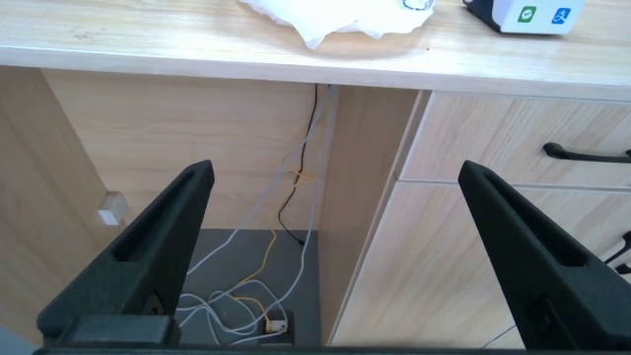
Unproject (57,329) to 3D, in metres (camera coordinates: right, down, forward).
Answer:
(-0.051, 0.029, 0.066)

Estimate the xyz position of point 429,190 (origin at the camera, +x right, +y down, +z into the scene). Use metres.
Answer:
(0.160, 0.008, 0.448)

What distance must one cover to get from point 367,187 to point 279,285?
26.98 inches

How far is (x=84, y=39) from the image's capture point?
0.337m

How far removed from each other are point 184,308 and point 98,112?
0.637 m

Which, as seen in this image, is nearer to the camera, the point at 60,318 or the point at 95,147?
the point at 60,318

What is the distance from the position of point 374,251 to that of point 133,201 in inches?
36.88

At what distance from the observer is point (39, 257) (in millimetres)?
810

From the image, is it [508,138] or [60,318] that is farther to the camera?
[508,138]

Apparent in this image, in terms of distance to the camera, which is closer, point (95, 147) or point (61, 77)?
point (61, 77)

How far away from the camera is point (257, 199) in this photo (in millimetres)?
1134

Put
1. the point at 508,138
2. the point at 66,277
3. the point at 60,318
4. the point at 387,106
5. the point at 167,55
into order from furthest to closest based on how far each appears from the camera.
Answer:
the point at 66,277
the point at 387,106
the point at 508,138
the point at 167,55
the point at 60,318

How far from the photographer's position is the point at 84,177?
952 mm

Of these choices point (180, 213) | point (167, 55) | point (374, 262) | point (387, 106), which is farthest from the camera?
point (374, 262)

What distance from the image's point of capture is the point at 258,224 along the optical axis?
4.057ft

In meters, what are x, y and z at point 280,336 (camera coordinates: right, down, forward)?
(-0.098, 0.470, 1.020)

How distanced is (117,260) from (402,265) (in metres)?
0.550

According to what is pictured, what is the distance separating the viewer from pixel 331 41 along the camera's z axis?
1.186 ft

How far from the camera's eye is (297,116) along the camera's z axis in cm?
88.1

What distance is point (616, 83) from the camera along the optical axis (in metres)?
0.331

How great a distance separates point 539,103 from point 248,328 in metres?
0.973

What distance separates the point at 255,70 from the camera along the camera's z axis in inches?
13.18
